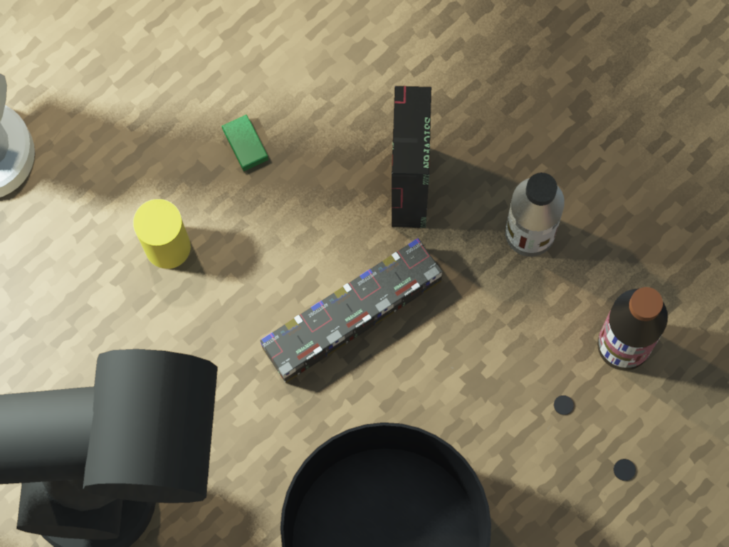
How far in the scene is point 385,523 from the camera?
71.55 inches

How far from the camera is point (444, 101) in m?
1.942

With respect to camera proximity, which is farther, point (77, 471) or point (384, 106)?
point (384, 106)

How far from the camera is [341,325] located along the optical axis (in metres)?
1.837

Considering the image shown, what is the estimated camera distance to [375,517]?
1.819 metres

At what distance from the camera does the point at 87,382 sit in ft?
6.118

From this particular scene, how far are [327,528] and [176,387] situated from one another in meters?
0.468

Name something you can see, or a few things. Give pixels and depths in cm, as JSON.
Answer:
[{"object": "box", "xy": [411, 156], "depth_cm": 173.9}, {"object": "cylinder", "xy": [161, 233], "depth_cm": 181.4}]

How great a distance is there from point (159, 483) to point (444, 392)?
0.542m

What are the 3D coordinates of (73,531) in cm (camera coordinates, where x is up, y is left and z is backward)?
(-24.2, 27.3, -169.0)

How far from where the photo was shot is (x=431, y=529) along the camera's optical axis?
1.815 m

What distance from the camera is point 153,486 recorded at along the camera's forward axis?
1377mm

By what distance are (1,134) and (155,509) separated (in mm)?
417

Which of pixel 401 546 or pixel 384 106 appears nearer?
pixel 401 546

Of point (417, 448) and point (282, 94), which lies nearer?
point (417, 448)

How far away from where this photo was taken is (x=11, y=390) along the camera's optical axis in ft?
6.115

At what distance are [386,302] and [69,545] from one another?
40.0cm

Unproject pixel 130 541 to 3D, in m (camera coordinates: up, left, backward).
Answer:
(-0.268, 0.234, -1.800)
